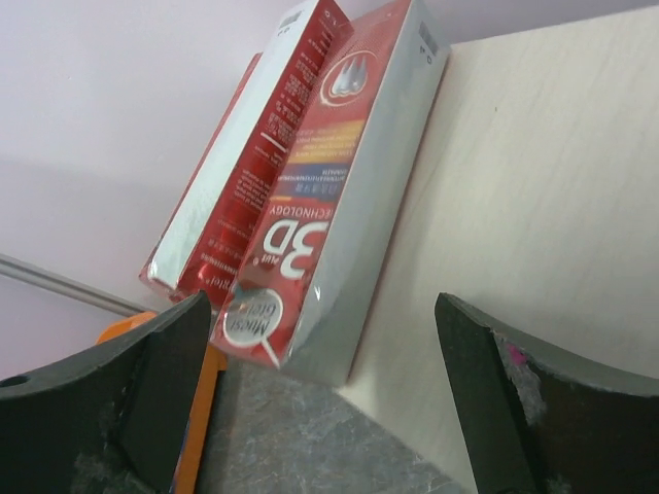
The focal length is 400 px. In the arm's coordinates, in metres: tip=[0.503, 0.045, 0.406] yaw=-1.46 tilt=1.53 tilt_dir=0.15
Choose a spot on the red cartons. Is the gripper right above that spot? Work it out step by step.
Red cartons: pixel (310, 206)
Where the gripper would land: (379, 339)
Error right in the image ≈ -0.005 m
Error up in the image ≈ 0.051 m
Image right, in the arm's axes = (cos(yaw), sin(yaw)) = (cos(-1.46), sin(-1.46)) = (0.111, -0.994)
Image up, in the arm's axes = (-sin(yaw), cos(yaw)) = (0.994, 0.111)
Move = error right × image right + error up × image up = -0.005 × (0.111, -0.994) + 0.051 × (0.994, 0.111) = (0.050, 0.011) m
New position = tip + move = (0.503, 0.045) + (0.050, 0.011) = (0.553, 0.056) m
Distance to move = √(0.050² + 0.011²) = 0.051 m
Lined up (within 0.02 m)? 0.051 ≥ 0.02, so no
